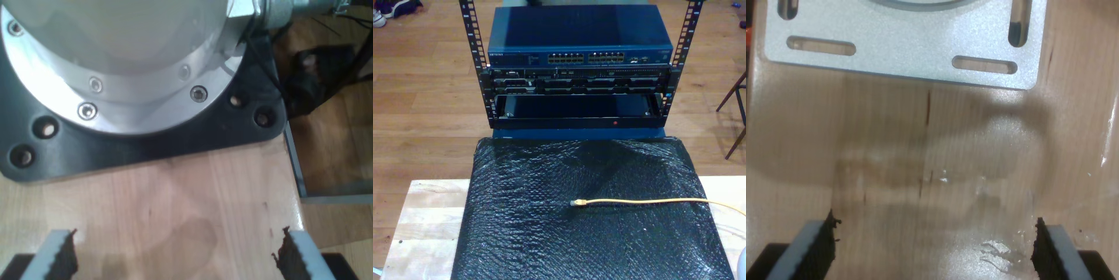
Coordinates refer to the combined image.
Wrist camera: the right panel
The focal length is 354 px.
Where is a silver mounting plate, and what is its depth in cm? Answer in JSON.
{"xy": [903, 40], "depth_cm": 17.2}
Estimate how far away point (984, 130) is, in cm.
18.4
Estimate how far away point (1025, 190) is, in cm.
18.8
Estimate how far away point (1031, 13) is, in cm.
17.4
